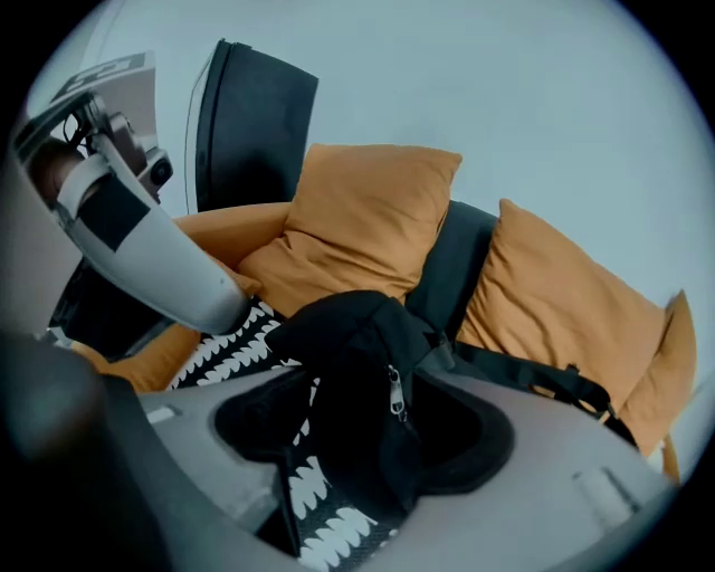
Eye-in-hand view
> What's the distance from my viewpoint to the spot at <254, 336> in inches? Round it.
10 in or so.
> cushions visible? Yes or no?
Yes
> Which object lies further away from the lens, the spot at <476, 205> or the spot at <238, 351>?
Looks like the spot at <476, 205>.
